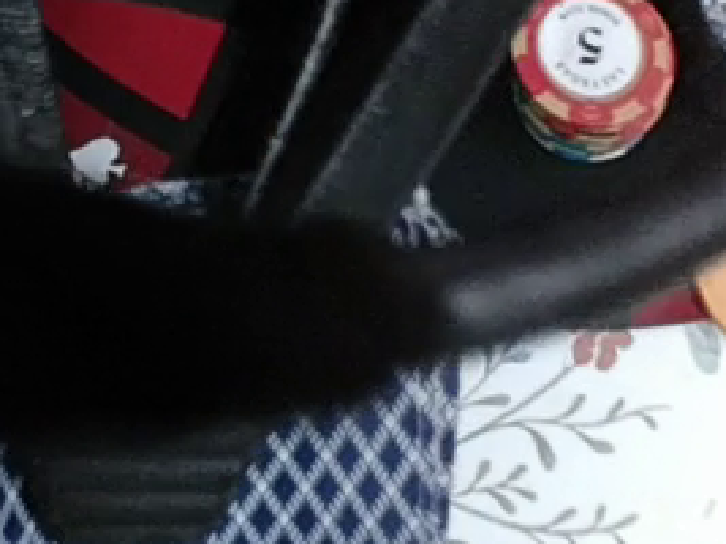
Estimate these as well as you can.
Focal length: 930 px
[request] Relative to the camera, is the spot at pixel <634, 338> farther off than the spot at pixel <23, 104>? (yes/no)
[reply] Yes
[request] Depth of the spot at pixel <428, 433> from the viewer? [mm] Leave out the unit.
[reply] 79
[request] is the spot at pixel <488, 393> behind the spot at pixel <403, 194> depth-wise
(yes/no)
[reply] Yes
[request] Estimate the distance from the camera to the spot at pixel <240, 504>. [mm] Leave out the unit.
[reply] 76
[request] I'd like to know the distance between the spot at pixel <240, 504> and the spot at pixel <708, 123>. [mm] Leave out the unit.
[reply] 205
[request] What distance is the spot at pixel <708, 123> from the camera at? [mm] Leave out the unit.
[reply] 242
